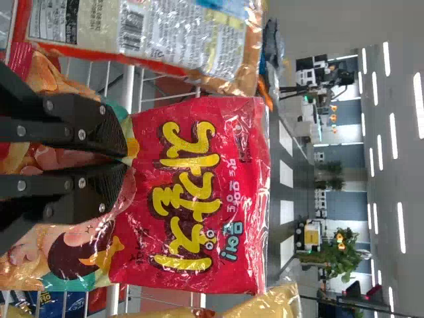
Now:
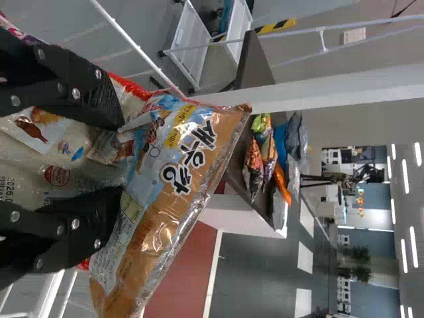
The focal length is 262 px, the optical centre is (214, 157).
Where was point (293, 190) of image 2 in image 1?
[274, 95]
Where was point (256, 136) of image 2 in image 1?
hidden
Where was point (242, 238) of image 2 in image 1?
hidden
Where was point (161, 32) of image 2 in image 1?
out of view
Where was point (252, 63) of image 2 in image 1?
out of view
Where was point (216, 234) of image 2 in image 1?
hidden
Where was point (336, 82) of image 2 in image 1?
out of view
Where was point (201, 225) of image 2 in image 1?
hidden
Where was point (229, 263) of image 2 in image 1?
hidden
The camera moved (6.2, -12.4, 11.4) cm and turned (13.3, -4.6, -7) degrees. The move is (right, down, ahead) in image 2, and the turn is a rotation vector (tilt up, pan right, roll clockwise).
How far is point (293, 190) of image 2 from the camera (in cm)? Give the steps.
Same point in image 1: (274, 95)
Lens distortion: small
Without the rotation = (274, 95) rotated by (-13.3, 4.6, 7) degrees = (298, 165)
Shift in y = 165 − 190 = -25 px
Pixels from centre = 165 − 157 = 8 px
Depth = (focal length × move down − pixels from centre × move ahead) ÷ shift = (262 × (-12.4) − 8 × 11.4) ÷ (-25) = (-3248.8 − 91.2) ÷ (-25) = -3340 ÷ (-25) = 133.6 cm
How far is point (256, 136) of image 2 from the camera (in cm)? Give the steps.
Same point in image 1: hidden, so can't triangulate
Depth by eye ≈ 112.7 cm
